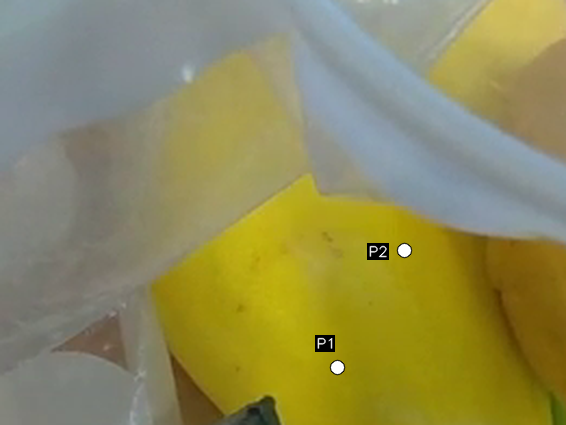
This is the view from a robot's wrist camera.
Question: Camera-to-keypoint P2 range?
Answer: 6.7 in

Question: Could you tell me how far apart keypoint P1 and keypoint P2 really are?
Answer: 1.0 in

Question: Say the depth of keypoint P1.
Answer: 6.6 in

